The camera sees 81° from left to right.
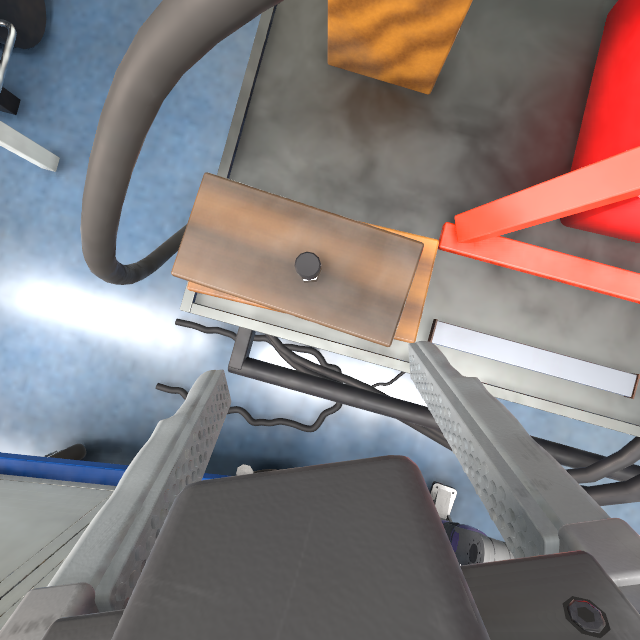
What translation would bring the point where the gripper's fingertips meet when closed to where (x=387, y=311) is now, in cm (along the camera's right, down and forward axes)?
(5.5, -3.0, 13.5)

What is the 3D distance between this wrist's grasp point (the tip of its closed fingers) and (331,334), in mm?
251

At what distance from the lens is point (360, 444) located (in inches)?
52.01

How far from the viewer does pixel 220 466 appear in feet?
4.359

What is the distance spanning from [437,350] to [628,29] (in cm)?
43.7

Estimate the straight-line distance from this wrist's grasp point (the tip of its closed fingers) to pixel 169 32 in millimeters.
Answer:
191

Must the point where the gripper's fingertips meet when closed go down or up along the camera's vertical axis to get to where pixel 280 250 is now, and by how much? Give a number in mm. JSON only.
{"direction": "up", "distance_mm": 80}

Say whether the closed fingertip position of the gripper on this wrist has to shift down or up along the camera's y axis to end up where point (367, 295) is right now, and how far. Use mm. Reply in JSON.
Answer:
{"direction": "up", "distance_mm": 43}

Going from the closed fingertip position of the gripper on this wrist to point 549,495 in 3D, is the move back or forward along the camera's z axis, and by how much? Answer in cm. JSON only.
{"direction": "back", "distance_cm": 9.1}

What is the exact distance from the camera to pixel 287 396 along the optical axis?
1327 mm

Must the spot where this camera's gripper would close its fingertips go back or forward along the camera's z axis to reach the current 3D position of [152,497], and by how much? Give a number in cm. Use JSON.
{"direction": "back", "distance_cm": 7.4}

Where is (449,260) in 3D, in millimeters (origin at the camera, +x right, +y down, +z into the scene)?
(144, -66, 416)

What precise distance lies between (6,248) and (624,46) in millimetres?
1731

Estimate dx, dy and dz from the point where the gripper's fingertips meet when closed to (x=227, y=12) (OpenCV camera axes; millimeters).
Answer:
(-43, -171, 12)

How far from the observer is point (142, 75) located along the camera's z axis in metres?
0.219

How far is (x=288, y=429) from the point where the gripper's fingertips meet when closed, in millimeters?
1220

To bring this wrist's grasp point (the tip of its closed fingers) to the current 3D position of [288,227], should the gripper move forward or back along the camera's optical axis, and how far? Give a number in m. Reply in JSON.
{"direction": "forward", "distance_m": 0.137}

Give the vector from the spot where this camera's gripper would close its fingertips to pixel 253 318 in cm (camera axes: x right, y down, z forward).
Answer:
(-7.3, -2.5, 25.2)

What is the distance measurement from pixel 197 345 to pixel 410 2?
1.197 meters

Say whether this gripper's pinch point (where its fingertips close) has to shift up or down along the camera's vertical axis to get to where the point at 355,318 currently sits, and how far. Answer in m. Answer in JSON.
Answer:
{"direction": "up", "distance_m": 0.025}
